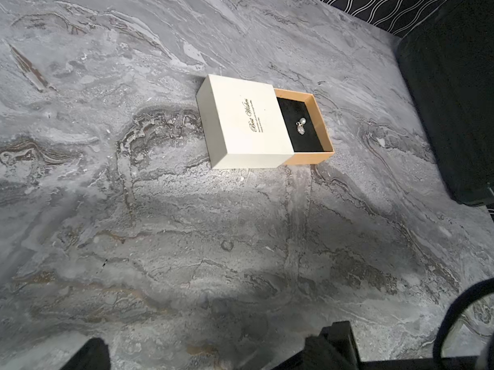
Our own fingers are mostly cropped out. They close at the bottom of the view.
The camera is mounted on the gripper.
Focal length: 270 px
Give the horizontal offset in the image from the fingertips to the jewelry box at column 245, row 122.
right by 4.1 cm
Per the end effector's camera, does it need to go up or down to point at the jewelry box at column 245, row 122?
up
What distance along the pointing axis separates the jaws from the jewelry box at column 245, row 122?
23.8 cm
